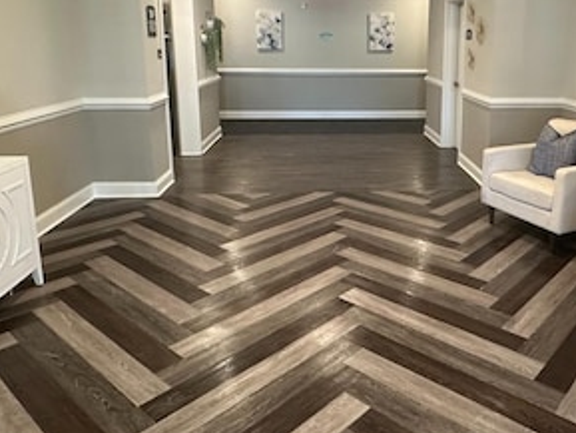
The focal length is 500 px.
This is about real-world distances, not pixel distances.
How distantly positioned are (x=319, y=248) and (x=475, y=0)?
329cm

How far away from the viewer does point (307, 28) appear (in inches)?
332

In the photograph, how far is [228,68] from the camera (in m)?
8.74

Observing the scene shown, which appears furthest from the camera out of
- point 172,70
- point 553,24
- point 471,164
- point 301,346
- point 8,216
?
point 172,70

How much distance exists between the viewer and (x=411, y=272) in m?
3.16

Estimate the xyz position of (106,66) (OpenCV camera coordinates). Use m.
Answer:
(-1.53, -1.35, 4.59)

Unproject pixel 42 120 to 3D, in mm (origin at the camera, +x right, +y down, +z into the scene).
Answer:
(-1802, -778, 4154)

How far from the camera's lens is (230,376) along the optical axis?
241 centimetres

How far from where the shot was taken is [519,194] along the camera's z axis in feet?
11.1

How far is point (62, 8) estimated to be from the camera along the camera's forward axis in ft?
14.1

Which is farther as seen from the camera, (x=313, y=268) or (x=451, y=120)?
(x=451, y=120)

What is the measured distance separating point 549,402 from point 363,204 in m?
2.56

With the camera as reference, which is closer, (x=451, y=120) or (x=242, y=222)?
(x=242, y=222)

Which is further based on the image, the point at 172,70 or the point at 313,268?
the point at 172,70

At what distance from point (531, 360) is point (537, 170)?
1.81 meters

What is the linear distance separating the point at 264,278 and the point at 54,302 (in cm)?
114

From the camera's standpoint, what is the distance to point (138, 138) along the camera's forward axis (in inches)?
189

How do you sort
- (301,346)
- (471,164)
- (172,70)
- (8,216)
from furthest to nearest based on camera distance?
(172,70) > (471,164) > (8,216) > (301,346)

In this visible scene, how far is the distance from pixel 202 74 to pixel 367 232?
389 centimetres

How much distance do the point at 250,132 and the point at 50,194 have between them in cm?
401

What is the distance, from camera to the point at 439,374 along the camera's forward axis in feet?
7.43

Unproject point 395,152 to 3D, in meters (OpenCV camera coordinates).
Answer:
(1.44, -0.85, 6.25)

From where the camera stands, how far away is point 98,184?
4991 millimetres
